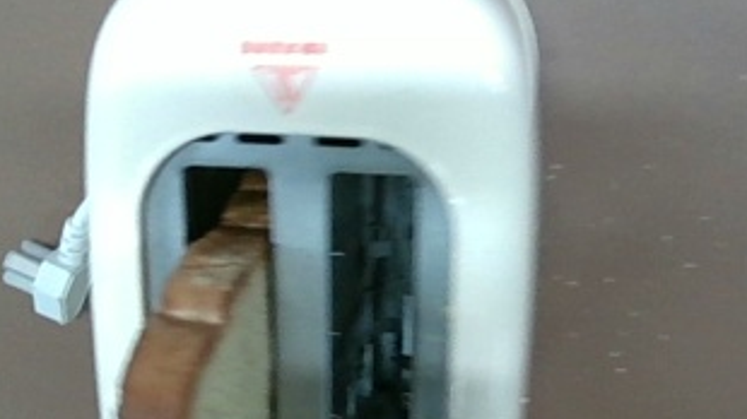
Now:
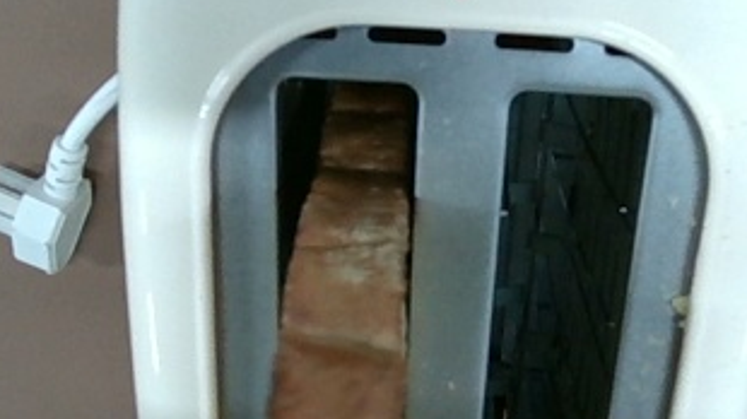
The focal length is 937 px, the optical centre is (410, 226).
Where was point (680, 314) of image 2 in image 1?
[447, 318]
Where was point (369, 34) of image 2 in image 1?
[236, 138]
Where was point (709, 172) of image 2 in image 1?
[452, 221]
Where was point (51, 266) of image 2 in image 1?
[63, 317]
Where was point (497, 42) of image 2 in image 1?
[315, 142]
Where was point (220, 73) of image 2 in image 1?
[145, 164]
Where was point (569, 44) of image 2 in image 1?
[358, 143]
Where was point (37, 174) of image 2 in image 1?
[53, 246]
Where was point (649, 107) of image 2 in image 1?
[411, 181]
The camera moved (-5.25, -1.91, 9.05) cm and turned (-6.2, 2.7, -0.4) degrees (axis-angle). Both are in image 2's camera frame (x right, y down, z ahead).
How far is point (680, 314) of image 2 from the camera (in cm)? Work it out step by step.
Match in image 1: (447, 318)
Lens distortion: small
Without the rotation = (447, 318) rotated by (6.2, -2.7, 0.4) degrees = (402, 216)
Disparity in x = 402 − 680 = -278 px
Pixels from centre = 402 − 410 = -8 px
Depth = (focal length × move right − pixels from centre × move ahead) ÷ disparity = (937 × (-5.25) − (-8) × 9.05) ÷ (-278) = (-4919.25 − (-72.4)) ÷ (-278) = -4846.85 ÷ (-278) = 17.4 cm
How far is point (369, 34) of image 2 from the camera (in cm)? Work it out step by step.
Match in image 1: (236, 138)
Lens distortion: small
Without the rotation = (236, 138) rotated by (6.2, -2.7, 0.4) degrees = (188, 31)
Disparity in x = 188 − 369 = -181 px
Pixels from centre = 188 − 410 = -222 px
Depth = (focal length × move right − pixels from centre × move ahead) ÷ disparity = (937 × (-5.25) − (-222) × 9.05) ÷ (-181) = (-4919.25 − (-2009.1)) ÷ (-181) = -2910.15 ÷ (-181) = 16.1 cm
